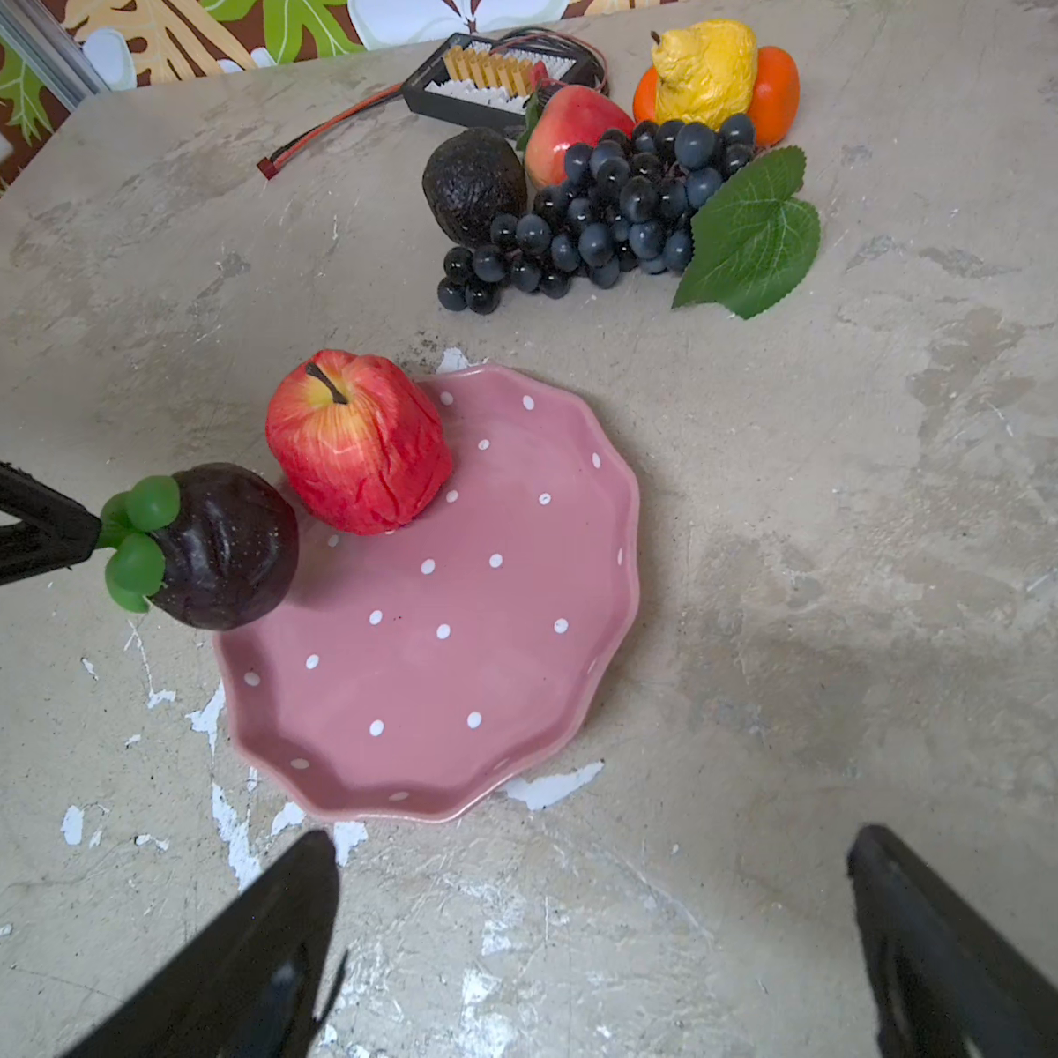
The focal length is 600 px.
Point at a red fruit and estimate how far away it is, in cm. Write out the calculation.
Location: (569, 129)
Opposite edges: (524, 162), (609, 99)
Apparent span = √((609 − 524)² + (162 − 99)²) = 106 px
True span ≈ 5.7 cm
Depth = focal length × true span / apparent span = 600 × 5.7 / 106 = 32.3 cm
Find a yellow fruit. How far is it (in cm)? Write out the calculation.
Location: (705, 64)
Opposite edges: (652, 70), (756, 77)
Apparent span = √((756 − 652)² + (77 − 70)²) = 104 px
True span ≈ 5.3 cm
Depth = focal length × true span / apparent span = 600 × 5.3 / 104 = 30.6 cm
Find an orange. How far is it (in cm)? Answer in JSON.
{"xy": [778, 91], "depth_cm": 32.3}
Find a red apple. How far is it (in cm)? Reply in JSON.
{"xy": [357, 459], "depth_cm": 23.1}
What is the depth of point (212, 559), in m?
0.216
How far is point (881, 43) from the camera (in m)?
0.368
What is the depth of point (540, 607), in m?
0.250
